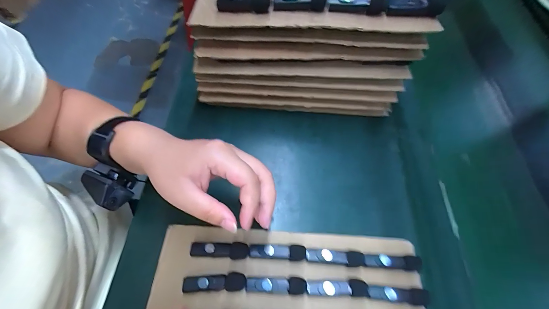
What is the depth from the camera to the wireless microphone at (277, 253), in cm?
27.9
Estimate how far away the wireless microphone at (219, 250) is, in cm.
28.1
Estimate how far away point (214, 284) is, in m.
0.259
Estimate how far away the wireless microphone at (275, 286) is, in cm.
26.4
